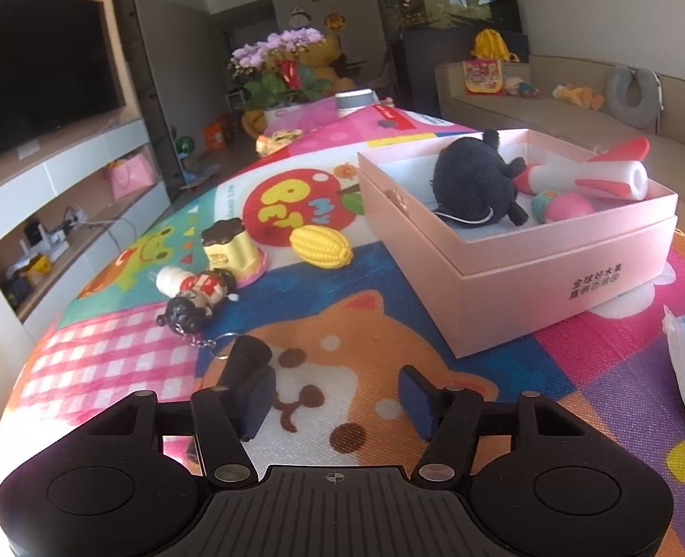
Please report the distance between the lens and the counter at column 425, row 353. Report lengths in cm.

18.3 centimetres

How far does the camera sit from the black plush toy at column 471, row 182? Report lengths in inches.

9.9 inches

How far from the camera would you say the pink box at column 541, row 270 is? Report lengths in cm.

15.1 centimetres

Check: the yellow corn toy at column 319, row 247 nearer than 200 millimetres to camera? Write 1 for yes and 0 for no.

0

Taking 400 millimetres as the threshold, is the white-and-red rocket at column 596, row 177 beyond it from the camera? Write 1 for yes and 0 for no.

0

